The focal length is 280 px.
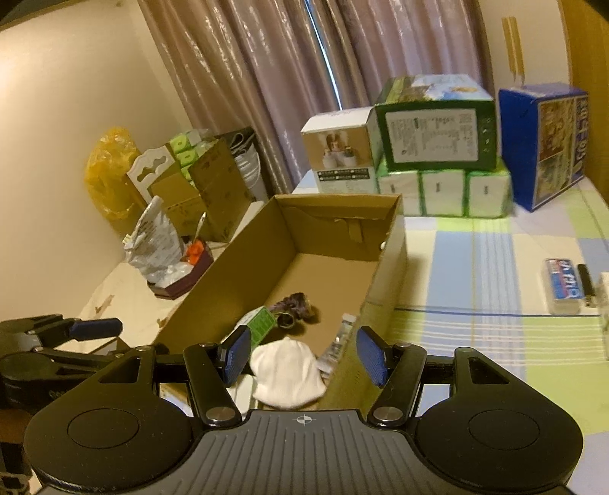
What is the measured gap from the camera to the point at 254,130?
1554 millimetres

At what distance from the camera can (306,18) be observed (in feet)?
3.363

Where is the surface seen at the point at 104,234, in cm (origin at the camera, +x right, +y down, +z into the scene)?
(-115.5, -17.2, 135.9)

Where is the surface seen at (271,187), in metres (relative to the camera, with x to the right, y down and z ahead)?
(-0.208, -0.500, 1.810)

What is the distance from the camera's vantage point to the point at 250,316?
390 millimetres

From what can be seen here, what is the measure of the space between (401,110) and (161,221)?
1.011 meters

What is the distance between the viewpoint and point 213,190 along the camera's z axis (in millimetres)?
1213

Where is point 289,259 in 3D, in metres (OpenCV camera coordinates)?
(-0.025, -0.008, 0.523)

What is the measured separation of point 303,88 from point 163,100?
997mm

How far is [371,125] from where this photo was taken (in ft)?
1.602

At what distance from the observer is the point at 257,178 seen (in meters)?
1.576

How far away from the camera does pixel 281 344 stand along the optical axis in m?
0.345

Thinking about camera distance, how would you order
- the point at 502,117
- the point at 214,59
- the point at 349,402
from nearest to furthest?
1. the point at 349,402
2. the point at 502,117
3. the point at 214,59

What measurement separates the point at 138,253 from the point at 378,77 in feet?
4.533

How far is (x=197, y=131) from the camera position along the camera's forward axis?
129.7 centimetres

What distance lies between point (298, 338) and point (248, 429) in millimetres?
359

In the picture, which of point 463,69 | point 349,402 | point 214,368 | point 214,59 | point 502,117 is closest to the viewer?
point 214,368

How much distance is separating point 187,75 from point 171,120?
341 millimetres

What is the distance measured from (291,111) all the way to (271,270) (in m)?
1.336

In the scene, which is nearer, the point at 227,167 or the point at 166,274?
the point at 166,274

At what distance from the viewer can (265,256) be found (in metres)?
0.465

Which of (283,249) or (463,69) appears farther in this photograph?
(463,69)

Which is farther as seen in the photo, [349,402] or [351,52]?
[351,52]
